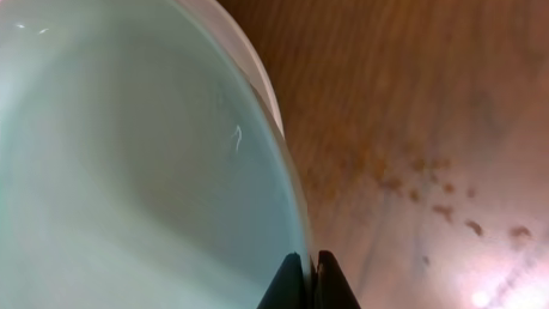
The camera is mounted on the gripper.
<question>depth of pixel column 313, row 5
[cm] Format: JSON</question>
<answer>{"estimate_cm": 17.6}</answer>
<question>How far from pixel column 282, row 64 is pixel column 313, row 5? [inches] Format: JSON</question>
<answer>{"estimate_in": 1.2}</answer>
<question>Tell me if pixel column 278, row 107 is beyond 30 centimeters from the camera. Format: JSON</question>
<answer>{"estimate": false}</answer>
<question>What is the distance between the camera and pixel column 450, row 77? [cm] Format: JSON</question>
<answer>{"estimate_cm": 16.9}</answer>
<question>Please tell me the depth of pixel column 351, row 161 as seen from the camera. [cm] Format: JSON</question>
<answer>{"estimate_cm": 18.2}</answer>
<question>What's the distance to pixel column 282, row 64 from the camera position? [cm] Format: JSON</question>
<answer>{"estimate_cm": 18.2}</answer>
